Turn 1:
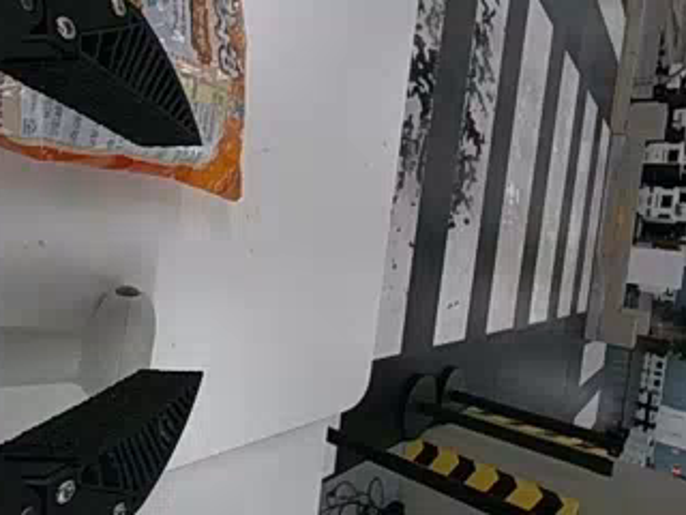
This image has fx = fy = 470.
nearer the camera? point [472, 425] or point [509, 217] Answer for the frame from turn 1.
Point [472, 425].
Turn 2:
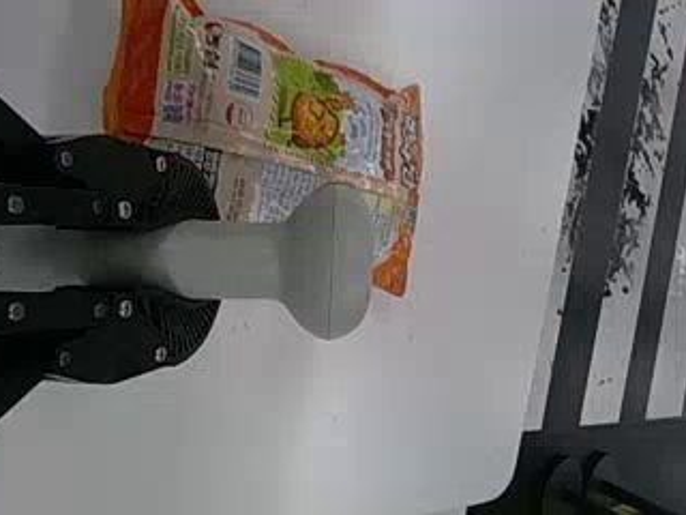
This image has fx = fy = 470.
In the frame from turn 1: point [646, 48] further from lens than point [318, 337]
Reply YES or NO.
YES.
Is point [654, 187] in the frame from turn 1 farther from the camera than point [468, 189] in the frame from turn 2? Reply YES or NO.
YES.
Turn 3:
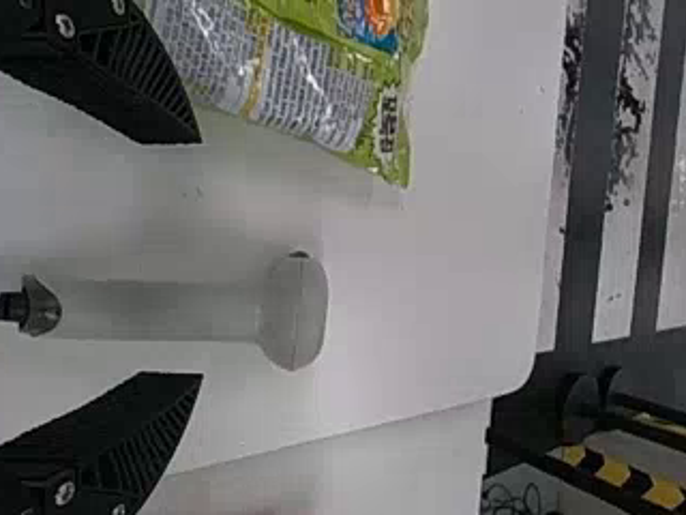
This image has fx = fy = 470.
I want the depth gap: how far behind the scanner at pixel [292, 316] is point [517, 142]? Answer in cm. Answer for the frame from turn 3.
20 cm.
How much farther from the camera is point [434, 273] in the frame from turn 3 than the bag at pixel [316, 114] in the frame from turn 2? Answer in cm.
12 cm.
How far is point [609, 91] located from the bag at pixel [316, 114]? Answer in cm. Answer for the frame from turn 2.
219 cm.
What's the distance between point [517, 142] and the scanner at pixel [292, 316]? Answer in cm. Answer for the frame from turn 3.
32 cm.
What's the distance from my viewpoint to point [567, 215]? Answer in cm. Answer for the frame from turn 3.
190 cm.
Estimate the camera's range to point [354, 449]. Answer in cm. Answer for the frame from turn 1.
152 cm.
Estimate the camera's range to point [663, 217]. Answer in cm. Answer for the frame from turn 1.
760 cm.
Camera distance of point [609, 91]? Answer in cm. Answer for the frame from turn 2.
200 cm.
